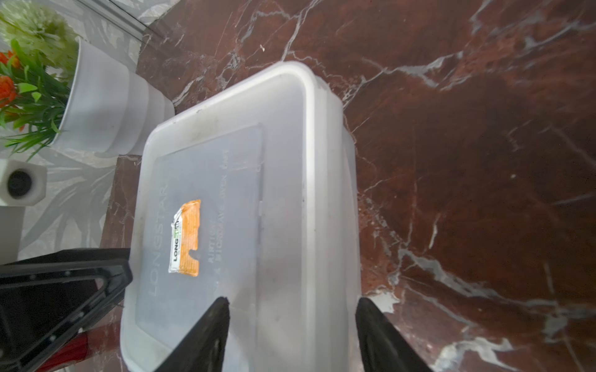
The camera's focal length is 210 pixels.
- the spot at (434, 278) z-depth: 12 centimetres.
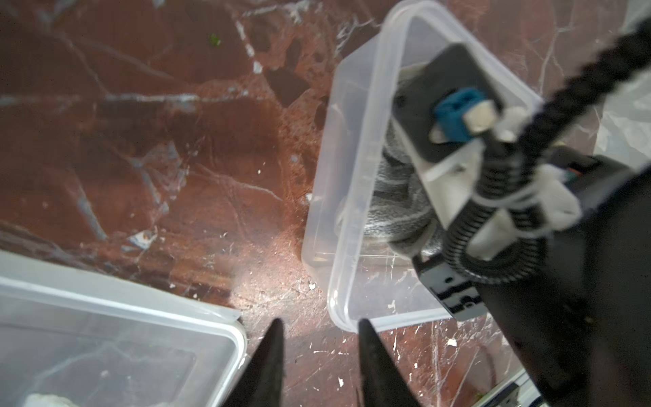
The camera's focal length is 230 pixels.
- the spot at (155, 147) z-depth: 13 centimetres.
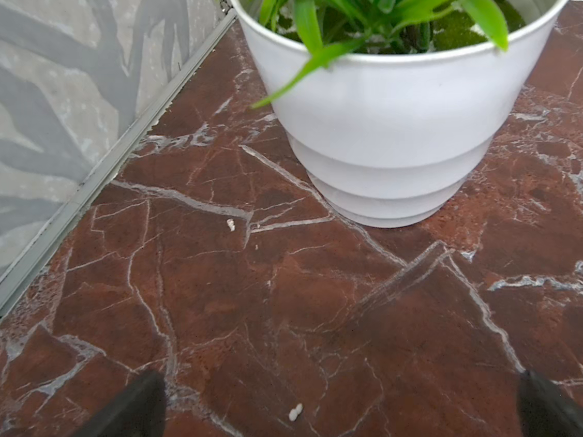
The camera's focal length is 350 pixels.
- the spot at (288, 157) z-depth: 24 centimetres.
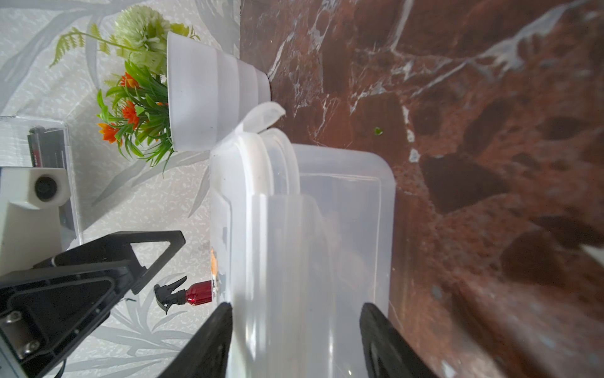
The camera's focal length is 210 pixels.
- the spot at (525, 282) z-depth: 7 centimetres.
